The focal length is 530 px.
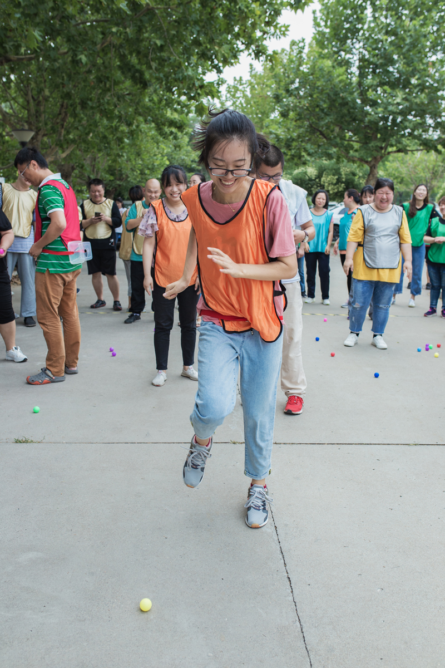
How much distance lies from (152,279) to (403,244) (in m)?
3.08

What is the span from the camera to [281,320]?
2.60m

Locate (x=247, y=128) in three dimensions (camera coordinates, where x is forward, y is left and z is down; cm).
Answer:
(229, -11, -89)

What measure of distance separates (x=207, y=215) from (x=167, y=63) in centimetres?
781

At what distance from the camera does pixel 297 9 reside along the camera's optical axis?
891 cm

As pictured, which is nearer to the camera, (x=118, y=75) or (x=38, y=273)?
(x=38, y=273)

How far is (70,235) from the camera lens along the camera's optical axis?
16.0 feet

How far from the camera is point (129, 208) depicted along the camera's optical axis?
7.96 metres

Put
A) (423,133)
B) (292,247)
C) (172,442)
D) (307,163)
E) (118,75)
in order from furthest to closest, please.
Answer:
1. (307,163)
2. (423,133)
3. (118,75)
4. (172,442)
5. (292,247)

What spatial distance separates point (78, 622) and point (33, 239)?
19.6ft

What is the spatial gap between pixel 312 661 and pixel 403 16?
21.7m

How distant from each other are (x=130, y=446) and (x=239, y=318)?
157cm

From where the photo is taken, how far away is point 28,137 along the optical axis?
11648 millimetres

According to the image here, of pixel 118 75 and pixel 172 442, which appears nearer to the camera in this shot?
pixel 172 442

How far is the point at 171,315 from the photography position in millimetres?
5031

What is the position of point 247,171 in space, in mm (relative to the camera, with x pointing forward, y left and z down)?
(2318, -108, -709)

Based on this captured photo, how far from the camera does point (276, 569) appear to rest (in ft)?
8.01

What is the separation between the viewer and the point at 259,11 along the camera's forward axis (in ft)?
29.8

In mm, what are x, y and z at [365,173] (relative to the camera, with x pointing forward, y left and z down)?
(33438, -9037, -10090)

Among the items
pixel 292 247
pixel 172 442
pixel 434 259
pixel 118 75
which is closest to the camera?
pixel 292 247

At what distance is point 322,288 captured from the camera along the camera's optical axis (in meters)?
9.81

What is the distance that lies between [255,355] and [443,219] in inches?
282

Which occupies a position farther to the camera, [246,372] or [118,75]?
[118,75]
